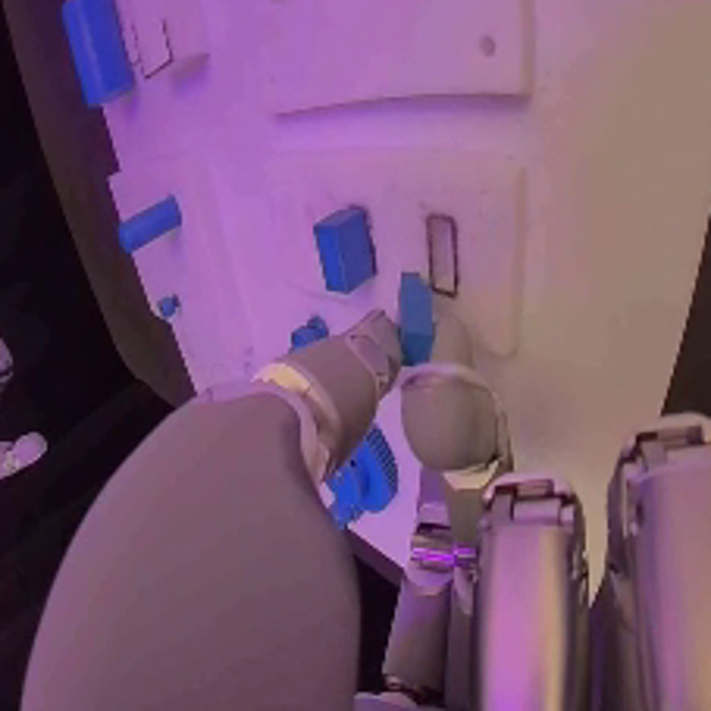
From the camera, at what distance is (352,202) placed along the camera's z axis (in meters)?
0.16

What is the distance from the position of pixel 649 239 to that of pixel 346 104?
0.11m

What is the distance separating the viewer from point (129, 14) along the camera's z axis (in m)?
0.20

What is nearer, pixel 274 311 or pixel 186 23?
pixel 186 23

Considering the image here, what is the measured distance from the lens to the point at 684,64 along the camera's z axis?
0.259 feet

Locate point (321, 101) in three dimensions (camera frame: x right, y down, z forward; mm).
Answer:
(-13, -75, 151)

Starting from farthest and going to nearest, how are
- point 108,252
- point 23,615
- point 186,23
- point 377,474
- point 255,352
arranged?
point 23,615 > point 108,252 > point 255,352 > point 377,474 > point 186,23

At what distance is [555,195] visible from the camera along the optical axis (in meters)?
0.12

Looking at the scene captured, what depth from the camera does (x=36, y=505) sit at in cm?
86.1

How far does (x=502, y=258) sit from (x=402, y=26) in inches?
2.58

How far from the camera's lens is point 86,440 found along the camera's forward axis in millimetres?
980

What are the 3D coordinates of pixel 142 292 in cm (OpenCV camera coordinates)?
(-22.4, -5.9, 42.7)

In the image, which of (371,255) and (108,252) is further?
(108,252)

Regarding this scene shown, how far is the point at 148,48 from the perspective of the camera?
0.18 meters

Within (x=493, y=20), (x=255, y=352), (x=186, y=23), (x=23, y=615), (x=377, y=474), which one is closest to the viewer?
(x=493, y=20)

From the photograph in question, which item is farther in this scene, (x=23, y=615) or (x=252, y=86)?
(x=23, y=615)

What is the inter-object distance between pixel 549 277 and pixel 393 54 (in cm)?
7.4

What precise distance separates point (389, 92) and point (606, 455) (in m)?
0.12

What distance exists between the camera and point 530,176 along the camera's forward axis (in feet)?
0.39

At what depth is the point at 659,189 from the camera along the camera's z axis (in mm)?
96

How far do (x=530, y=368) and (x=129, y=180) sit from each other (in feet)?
0.96

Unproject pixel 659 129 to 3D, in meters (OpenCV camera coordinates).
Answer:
(0.075, -0.050, 0.090)

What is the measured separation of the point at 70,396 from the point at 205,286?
91.6cm
